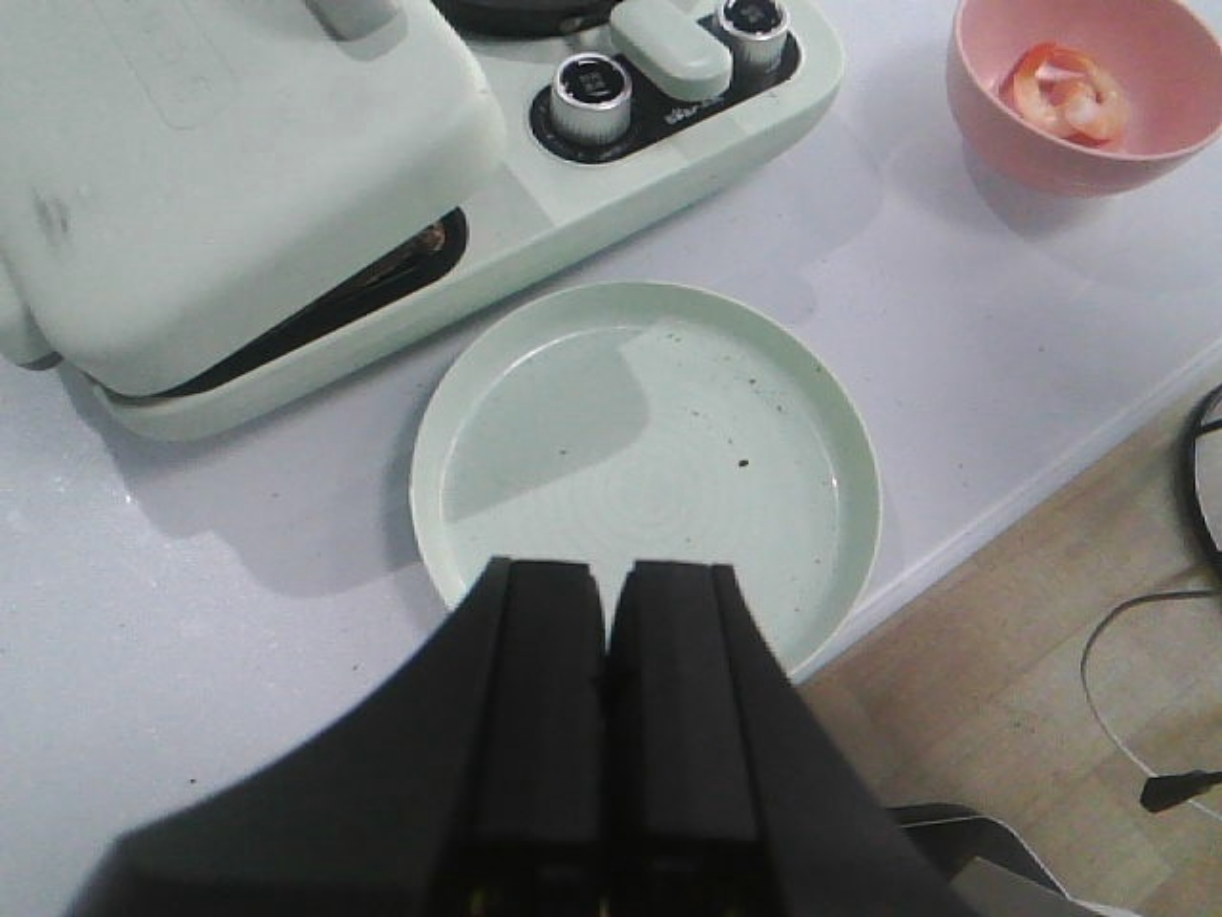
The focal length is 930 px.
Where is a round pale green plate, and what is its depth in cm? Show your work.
Position in the image: (621, 425)
Edges: (424, 418), (880, 508)
Size in the image = √((880 − 424)² + (508 − 418)²) = 465 px
Real size ≈ 18.4 cm
Distance = focal length × real size / size in the image = 930 × 18.4 / 465 = 36.8 cm
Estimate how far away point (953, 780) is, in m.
1.108
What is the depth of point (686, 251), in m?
0.447
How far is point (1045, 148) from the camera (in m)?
0.420
